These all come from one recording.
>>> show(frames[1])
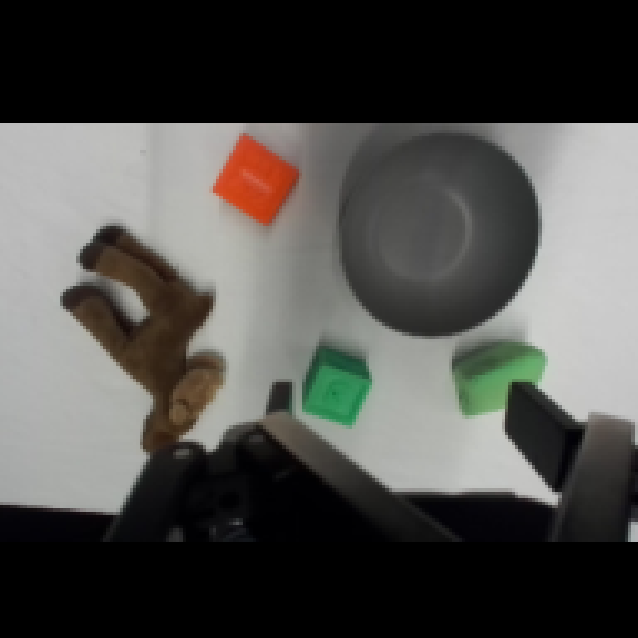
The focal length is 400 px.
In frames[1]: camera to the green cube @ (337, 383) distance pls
About 40.2 cm.
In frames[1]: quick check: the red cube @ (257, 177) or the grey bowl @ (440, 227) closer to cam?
The red cube.
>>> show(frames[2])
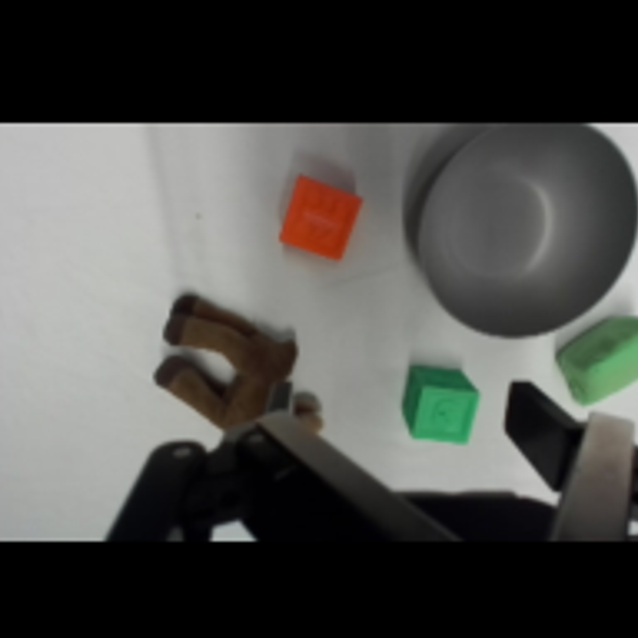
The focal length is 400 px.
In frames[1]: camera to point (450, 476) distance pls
About 49.4 cm.
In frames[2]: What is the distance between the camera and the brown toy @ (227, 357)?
About 36.8 cm.
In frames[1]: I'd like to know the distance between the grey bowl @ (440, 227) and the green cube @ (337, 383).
About 18.9 cm.
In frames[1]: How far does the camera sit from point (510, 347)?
About 42.0 cm.
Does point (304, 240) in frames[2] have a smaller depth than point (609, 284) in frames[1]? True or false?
True.
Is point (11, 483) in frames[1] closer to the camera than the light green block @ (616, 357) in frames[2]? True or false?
False.
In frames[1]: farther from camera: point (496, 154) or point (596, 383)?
Point (596, 383).
